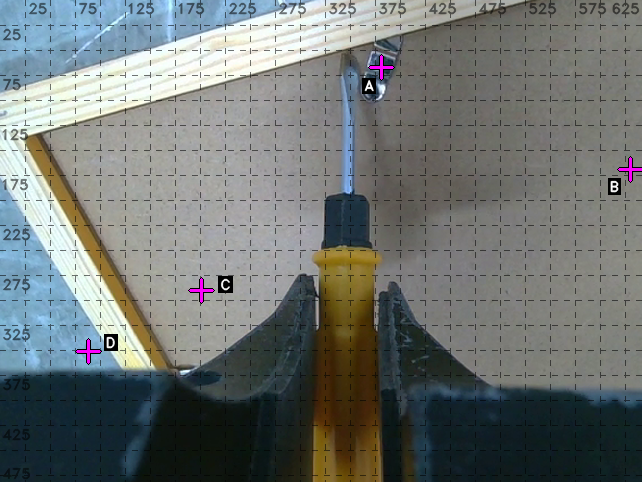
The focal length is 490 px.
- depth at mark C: 200 millimetres
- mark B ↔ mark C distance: 165 millimetres
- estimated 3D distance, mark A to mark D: 182 millimetres
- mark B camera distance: 154 millimetres
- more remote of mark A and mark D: mark D
